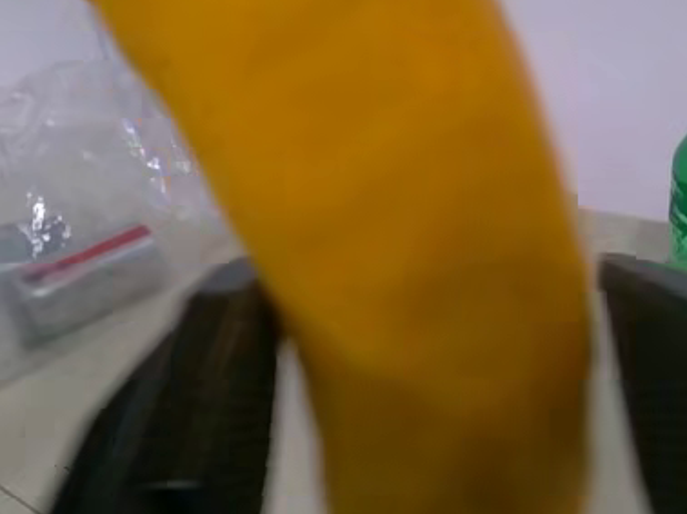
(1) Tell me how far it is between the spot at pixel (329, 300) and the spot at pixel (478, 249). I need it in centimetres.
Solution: about 1.7 centimetres
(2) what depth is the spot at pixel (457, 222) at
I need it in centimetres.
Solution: about 7.5 centimetres
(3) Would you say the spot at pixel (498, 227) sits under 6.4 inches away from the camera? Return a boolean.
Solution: true
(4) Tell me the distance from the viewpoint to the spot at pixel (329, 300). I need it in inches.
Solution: about 3.0 inches
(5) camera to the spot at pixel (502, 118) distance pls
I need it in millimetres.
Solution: about 76 millimetres
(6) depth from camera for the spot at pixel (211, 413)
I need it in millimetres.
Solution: about 66 millimetres
